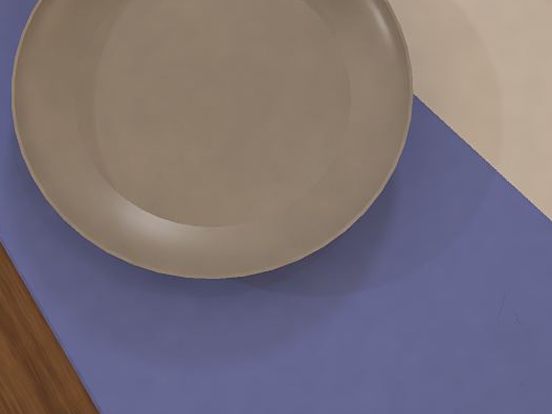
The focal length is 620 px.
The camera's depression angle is 77 deg.
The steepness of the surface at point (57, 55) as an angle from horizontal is 29 deg.
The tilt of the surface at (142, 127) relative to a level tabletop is 0 deg.
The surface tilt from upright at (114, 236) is 52 deg.
